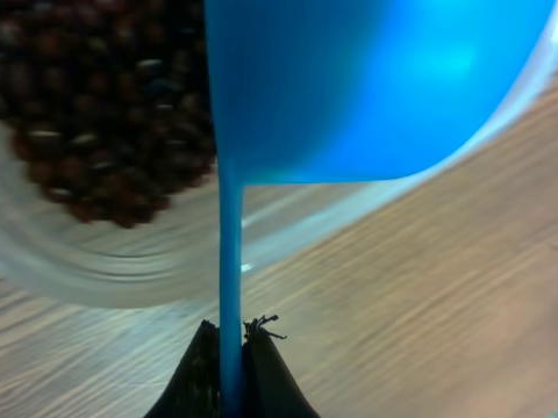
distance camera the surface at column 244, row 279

around 18.8 cm

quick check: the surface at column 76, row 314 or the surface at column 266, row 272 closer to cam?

the surface at column 76, row 314

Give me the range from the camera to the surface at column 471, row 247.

around 25.4 cm

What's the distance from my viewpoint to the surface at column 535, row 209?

around 26.7 cm

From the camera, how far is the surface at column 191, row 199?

around 16.0 cm

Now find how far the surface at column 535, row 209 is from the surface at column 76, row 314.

around 28.5 cm

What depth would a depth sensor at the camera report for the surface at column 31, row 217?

around 13.5 cm

